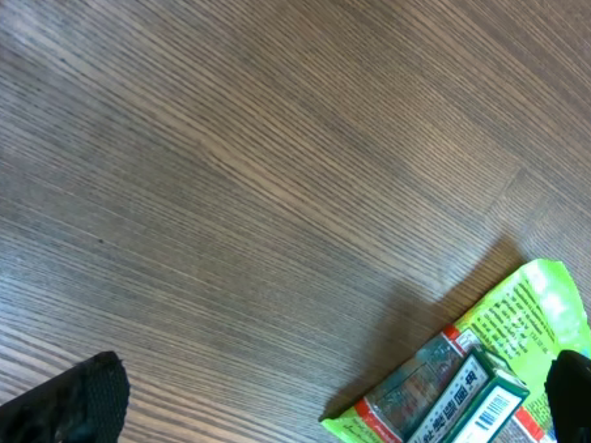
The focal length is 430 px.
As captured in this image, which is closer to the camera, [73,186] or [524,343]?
[73,186]

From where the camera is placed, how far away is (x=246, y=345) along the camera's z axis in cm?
24.9

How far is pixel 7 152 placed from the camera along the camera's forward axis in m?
0.203

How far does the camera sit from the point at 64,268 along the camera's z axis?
0.724ft

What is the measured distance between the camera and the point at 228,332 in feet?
0.803

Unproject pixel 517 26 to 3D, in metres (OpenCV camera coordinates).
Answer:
(0.125, -0.110, 0.227)

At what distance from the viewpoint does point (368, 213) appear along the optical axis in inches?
9.46

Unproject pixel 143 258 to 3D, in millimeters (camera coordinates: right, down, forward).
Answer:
(-77, 19, 226)

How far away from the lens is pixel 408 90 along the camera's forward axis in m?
0.226

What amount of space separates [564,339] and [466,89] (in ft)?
0.584

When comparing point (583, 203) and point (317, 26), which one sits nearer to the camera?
point (317, 26)

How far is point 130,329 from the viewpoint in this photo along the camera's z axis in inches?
9.24

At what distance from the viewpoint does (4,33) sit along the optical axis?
0.627 ft

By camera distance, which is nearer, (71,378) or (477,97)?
(71,378)

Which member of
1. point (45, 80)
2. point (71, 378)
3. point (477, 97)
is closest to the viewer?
point (71, 378)

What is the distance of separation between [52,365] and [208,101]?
0.159 m

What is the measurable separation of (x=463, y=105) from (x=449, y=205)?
59mm

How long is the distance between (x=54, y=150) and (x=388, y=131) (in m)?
0.164

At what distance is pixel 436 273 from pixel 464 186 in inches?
2.25

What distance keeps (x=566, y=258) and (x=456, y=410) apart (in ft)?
0.441

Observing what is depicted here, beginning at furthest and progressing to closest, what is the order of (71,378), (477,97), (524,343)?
(524,343), (477,97), (71,378)

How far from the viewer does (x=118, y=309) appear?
230 millimetres

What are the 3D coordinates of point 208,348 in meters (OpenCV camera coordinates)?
(-0.048, 0.072, 0.245)
